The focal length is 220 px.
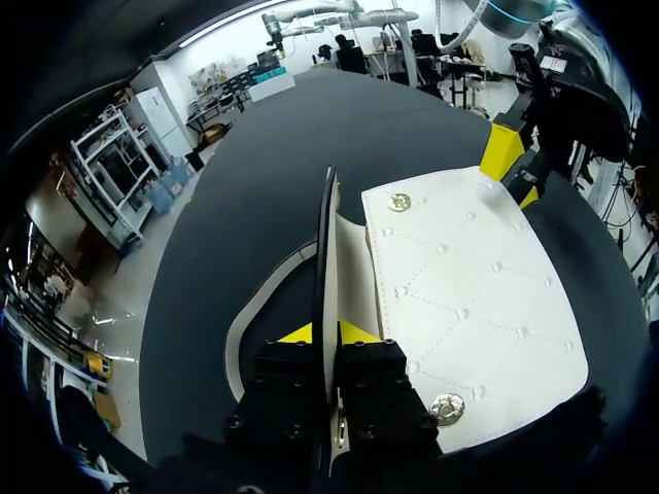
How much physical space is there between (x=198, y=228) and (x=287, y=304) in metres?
0.250

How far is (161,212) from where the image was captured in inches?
95.48

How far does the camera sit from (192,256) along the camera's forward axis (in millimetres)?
290

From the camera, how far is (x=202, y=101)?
364.3 cm

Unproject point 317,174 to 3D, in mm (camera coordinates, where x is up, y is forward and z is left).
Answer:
(109, 324, 18)

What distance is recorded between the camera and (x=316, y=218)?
0.854 ft

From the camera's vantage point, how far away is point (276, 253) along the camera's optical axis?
0.797 feet

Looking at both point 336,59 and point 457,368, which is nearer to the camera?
point 457,368

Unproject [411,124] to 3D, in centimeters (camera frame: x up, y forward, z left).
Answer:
(24.3, 36.5, -16.4)

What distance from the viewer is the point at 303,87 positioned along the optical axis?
3.326 feet

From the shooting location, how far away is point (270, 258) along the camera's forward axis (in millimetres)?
241

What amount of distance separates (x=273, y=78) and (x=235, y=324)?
5.233 feet

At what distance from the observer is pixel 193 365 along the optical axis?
17.6cm

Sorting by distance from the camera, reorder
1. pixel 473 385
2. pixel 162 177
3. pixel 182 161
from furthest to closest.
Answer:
1. pixel 182 161
2. pixel 162 177
3. pixel 473 385

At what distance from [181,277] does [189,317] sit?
0.080 m

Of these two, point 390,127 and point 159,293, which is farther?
point 390,127

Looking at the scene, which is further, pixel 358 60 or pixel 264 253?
pixel 358 60

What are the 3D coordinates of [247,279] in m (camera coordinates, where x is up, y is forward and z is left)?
(-0.038, 0.232, 0.092)

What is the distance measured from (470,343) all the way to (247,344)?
185 mm

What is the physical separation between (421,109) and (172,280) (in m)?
0.610

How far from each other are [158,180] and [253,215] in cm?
324.0

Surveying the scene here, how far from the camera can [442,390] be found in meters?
0.100

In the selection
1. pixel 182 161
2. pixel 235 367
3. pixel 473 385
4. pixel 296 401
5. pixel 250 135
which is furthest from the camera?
pixel 182 161
